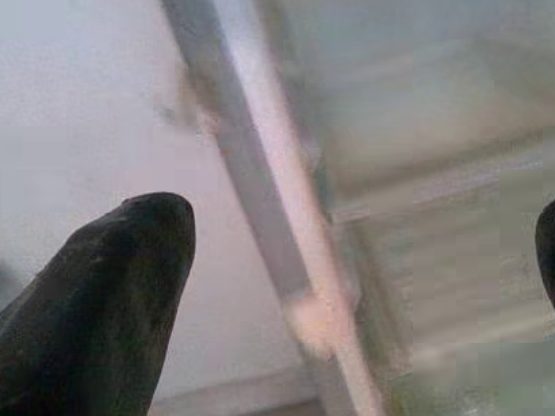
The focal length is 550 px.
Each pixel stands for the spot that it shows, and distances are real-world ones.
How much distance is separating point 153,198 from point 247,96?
4.38 inches

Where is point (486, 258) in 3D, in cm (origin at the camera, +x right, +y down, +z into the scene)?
(20.0, 4.8, 51.7)

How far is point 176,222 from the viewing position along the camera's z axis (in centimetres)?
9.7

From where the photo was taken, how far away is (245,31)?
0.18m

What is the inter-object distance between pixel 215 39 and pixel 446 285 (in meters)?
0.39

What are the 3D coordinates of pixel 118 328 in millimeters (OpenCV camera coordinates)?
(-20, 15, 73)

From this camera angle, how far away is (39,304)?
0.223ft

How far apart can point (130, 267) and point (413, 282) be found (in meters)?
0.47

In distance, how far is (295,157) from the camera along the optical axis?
223 millimetres

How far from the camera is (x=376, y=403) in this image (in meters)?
0.35

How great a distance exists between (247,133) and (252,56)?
38 mm

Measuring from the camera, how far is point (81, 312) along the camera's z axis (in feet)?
0.22

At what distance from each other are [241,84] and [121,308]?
0.14 metres

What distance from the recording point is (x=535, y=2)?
21.27 inches

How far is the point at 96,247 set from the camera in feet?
0.25

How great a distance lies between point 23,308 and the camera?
0.07 metres

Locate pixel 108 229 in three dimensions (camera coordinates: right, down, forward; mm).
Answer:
(-24, 3, 82)
